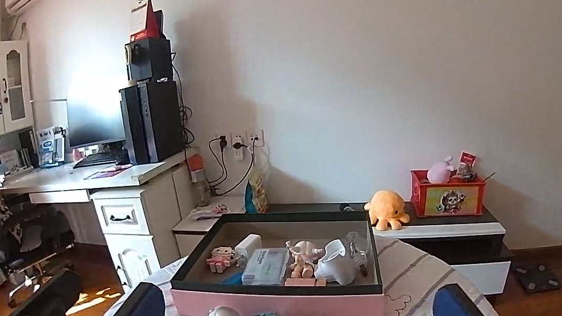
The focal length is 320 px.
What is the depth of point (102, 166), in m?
1.444
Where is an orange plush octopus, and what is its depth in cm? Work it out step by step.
Location: (387, 208)
Edges: (379, 190), (393, 229)
Apparent size = √((393 − 379)² + (229 − 190)²) = 41 px
Actual size ≈ 17.4 cm
Distance from the camera = focal length × actual size / apparent size = 320 × 17.4 / 41 = 135.8 cm
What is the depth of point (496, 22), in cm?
121.5
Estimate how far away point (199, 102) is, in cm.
156.9
